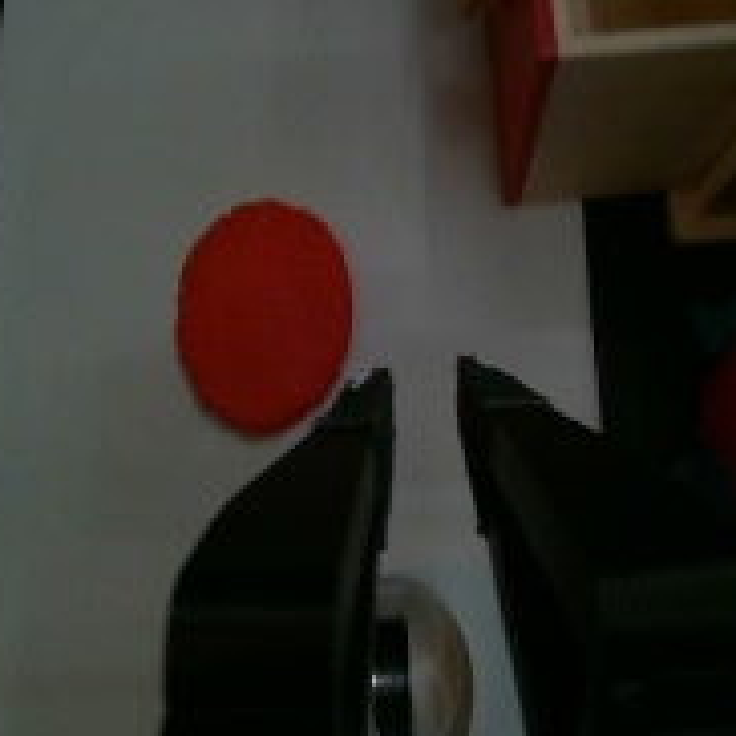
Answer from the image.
**Find the distance between the dough @ (268,317) and the camera.
(1) 23.9 centimeters
(2) 92.0 centimeters
(3) 37.4 centimeters
(4) 58.7 centimeters**
(1)

**What's the camera depth reading for the spot at (349,260)?
(1) 25.2 centimeters
(2) 5.5 centimeters
(3) 11.8 centimeters
(4) 2.6 centimeters**
(1)

**Let me know the depth of the spot at (30,624).
(1) 23.5 centimeters
(2) 49.5 centimeters**
(1)

**distance camera the spot at (163,228)
(1) 13.2 centimeters
(2) 25.8 centimeters**
(2)

**Measure how far the spot at (341,361) and the dough @ (268,317) are from each other.
(1) 6.5 centimeters
(2) 3.0 centimeters**
(2)

**Please report the distance between the lens and the spot at (341,361).
(1) 23.9 centimeters
(2) 13.9 centimeters
(3) 40.8 centimeters
(4) 69.9 centimeters**
(1)

**So how far away from us is the spot at (285,78) in this picture?
(1) 26.7 centimeters
(2) 10.0 centimeters
(3) 16.3 centimeters**
(1)

